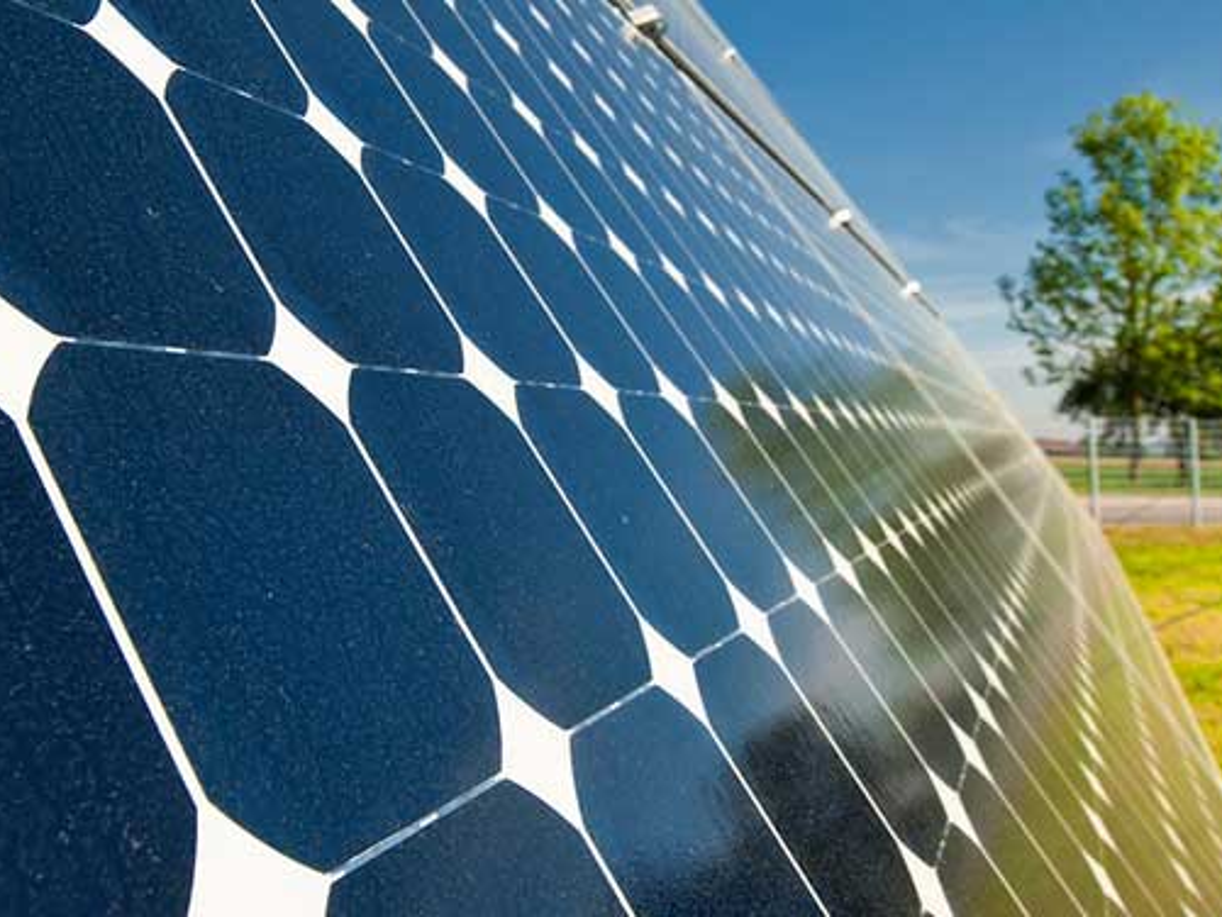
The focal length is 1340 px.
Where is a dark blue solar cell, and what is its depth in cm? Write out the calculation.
Position in the image: (267, 596)
Endpoints: (96, 347), (418, 815)
Apparent size = sqrt((418 - 96)**2 + (815 - 347)**2) = 568 px
Actual size ~ 11.5 cm
Distance from the camera = focal length * actual size / apparent size = 1340 * 11.5 / 568 = 27.1 cm
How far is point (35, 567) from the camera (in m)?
0.23
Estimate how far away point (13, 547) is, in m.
0.23
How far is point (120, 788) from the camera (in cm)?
21.7
